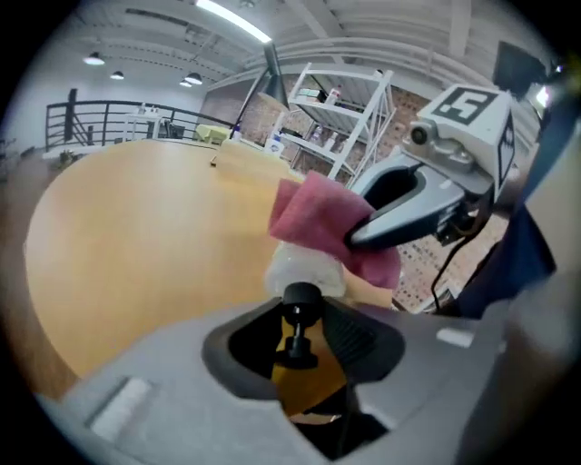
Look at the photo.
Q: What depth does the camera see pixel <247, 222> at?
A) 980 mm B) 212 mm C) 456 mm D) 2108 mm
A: B
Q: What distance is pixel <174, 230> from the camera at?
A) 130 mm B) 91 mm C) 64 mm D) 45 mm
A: A
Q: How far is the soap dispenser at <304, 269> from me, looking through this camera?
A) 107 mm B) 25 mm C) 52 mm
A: A
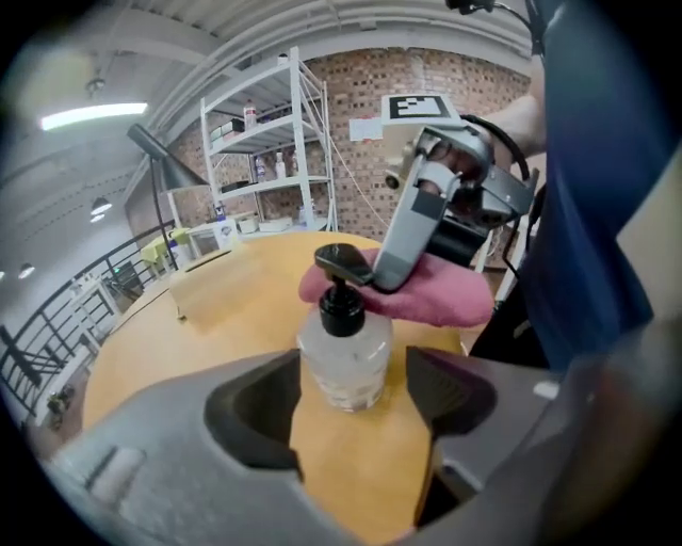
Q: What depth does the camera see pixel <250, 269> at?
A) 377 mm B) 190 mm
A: A
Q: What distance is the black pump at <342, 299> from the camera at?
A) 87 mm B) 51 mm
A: A
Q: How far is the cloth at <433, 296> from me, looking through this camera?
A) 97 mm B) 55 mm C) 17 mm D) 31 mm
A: A
